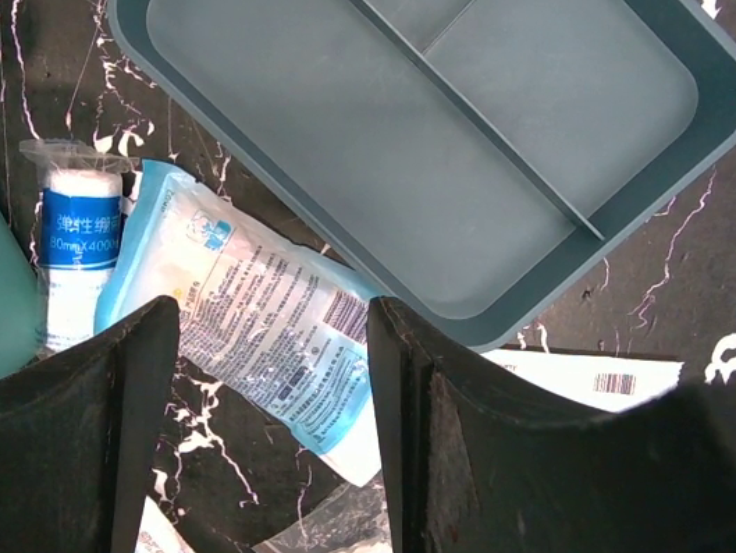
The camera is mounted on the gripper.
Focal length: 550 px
To put a marker next to the rolled bandage on the side farthest from the blue-and-white packet at (260, 309), should it go on the right or left of the rolled bandage in the photo?
[A] right [B] left
Answer:
B
Split the photo with one vertical cut so the blue-and-white packet at (260, 309) and the rolled bandage land in different parts: is the rolled bandage in the right or left part?
[A] left [B] right
Answer:
A
